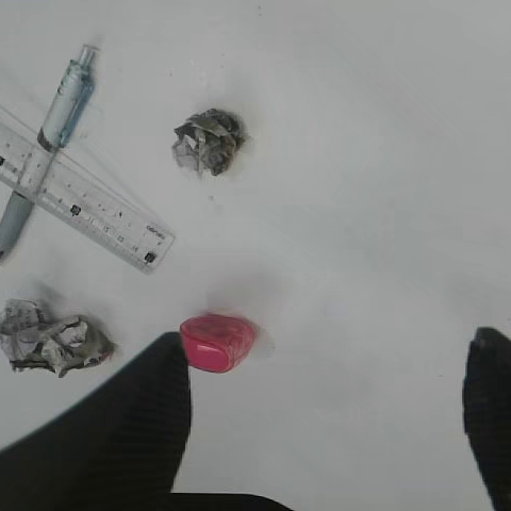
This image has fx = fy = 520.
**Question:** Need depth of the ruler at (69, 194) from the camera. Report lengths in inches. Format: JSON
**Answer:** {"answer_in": 12.1}

